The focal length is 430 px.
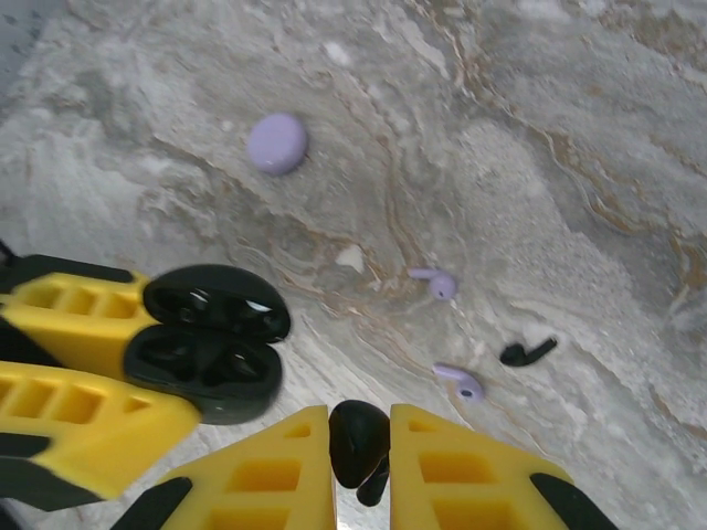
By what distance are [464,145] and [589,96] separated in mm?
82

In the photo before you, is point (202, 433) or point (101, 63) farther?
point (101, 63)

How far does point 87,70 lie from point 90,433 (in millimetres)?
507

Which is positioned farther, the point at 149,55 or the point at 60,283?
the point at 149,55

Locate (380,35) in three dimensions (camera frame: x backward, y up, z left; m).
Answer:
(-0.345, 0.185, -0.021)

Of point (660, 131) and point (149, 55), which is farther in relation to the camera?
point (149, 55)

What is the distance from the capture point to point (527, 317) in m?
0.25

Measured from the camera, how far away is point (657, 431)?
0.22 meters

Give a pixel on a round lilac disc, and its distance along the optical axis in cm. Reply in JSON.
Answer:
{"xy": [276, 144], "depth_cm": 33.1}

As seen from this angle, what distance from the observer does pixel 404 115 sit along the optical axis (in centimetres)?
31.8

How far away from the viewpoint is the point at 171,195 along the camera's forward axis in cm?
38.3

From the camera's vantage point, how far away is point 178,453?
12.33 inches

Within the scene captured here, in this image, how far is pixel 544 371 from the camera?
24.2cm

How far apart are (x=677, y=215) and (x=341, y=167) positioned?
0.21 m

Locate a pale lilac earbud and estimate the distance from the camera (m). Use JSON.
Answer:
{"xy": [433, 282], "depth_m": 0.267}

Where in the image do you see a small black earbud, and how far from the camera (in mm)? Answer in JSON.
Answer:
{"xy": [356, 447], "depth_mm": 86}

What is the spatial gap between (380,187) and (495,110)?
0.09 m

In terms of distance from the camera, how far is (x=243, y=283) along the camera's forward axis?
134 millimetres

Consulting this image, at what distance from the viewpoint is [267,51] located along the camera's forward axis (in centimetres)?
38.6

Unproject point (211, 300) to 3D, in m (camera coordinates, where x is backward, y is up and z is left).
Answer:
(-0.132, -0.011, 0.044)
